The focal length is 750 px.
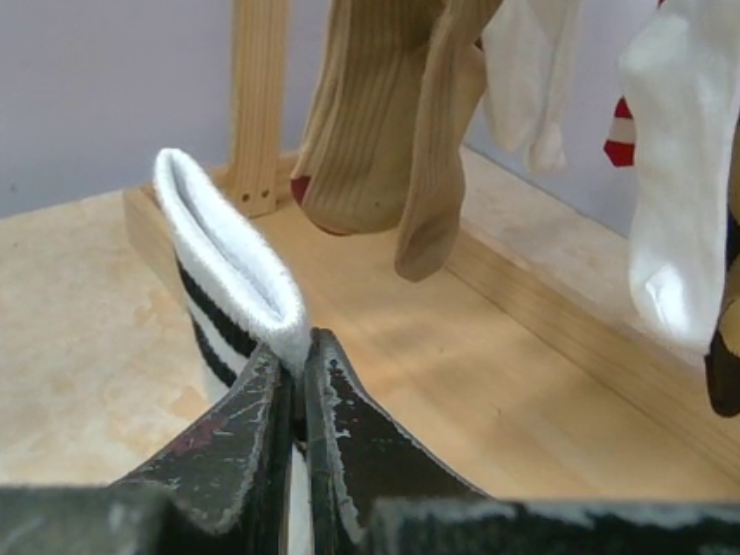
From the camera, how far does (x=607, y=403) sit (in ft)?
1.795

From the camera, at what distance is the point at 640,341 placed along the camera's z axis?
536 mm

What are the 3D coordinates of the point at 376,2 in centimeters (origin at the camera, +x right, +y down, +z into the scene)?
(0.3, -15.6, 41.9)

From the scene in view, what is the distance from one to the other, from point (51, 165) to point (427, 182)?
1.612ft

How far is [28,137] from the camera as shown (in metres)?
0.739

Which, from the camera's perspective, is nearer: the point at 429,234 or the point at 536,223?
the point at 429,234

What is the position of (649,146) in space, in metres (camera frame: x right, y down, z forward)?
(0.129, -0.061, 0.353)

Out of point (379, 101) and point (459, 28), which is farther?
point (379, 101)

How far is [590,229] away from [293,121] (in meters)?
0.379

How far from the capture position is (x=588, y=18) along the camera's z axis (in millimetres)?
750

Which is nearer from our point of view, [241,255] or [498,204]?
[241,255]

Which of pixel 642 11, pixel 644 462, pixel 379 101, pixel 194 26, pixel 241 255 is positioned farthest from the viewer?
pixel 194 26

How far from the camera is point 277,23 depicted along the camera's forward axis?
2.062ft

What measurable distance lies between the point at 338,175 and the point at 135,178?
0.438 metres

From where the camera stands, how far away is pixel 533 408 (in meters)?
0.537

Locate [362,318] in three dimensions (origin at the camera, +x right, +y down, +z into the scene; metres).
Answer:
(-0.008, 0.033, 0.607)

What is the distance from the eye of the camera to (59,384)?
20.72 inches

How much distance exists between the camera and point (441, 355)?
57.9 centimetres

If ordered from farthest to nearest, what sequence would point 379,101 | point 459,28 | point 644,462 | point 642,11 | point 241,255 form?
point 642,11
point 644,462
point 379,101
point 459,28
point 241,255

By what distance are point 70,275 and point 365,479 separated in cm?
61.3

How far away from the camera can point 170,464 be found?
82 millimetres

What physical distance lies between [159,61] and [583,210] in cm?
47.9

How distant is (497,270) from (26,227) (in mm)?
439
